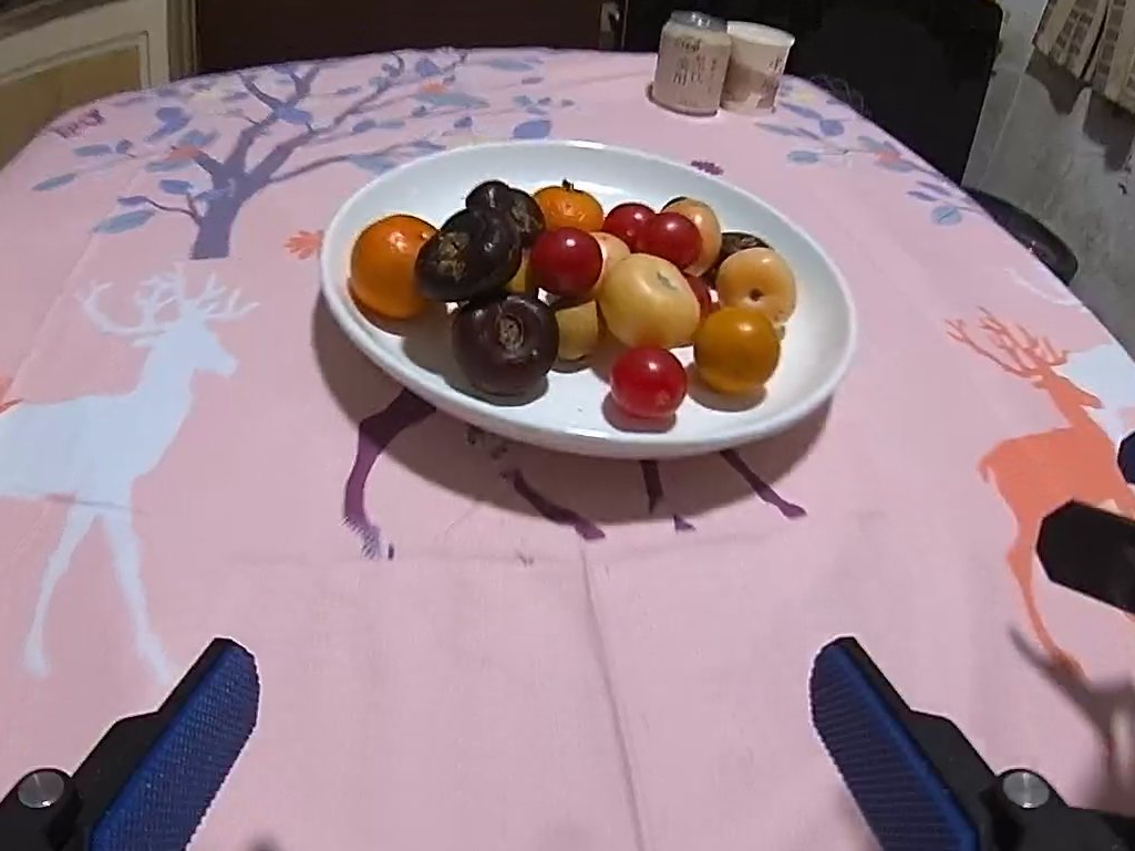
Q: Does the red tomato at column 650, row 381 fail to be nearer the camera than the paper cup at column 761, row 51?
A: No.
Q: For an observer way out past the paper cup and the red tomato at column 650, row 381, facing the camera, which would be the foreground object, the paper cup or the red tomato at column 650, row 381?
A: The paper cup.
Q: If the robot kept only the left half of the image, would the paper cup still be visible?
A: No.
